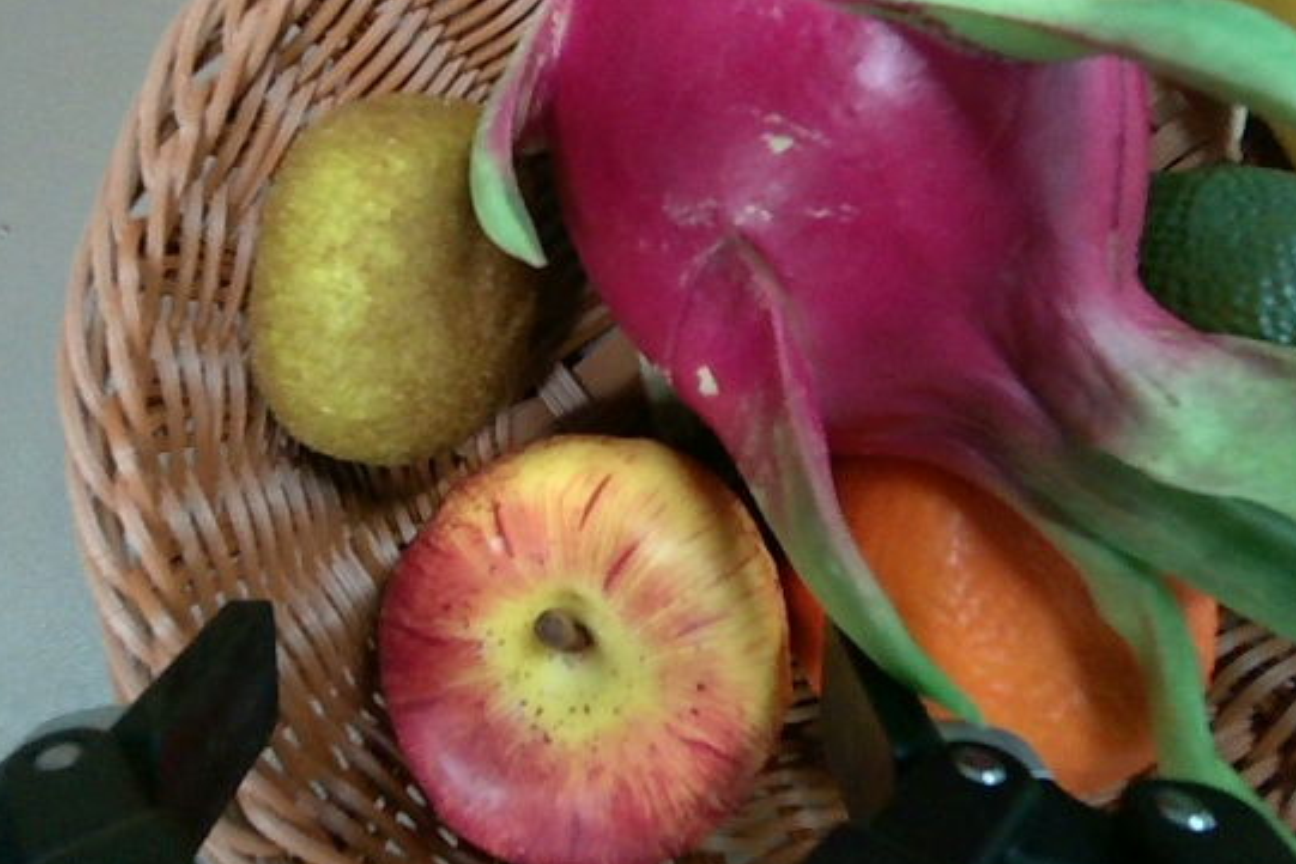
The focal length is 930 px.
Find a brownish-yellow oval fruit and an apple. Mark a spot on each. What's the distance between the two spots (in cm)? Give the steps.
Brownish-yellow oval fruit: pixel (391, 319), depth ≈ 15.4 cm
Apple: pixel (588, 678), depth ≈ 14.7 cm
Gap across the image ≈ 6.6 cm
Depth gap = 15.4 - 14.7 = 0.7 cm
Distance = √(gap across the image² + depth gap²) = √(6.6² + 0.7²) = 6.6 cm
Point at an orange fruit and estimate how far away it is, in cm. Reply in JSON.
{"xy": [988, 594], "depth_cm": 14.4}
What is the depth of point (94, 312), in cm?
15.7
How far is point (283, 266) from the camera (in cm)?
15.5
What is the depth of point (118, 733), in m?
0.115
